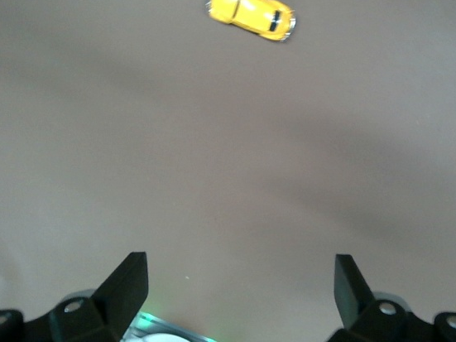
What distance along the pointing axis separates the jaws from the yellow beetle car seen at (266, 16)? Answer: 24.3 centimetres
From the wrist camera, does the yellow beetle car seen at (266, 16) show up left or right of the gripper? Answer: right
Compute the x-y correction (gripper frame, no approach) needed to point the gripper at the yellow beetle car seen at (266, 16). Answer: right 1.4 centimetres, up 18.6 centimetres
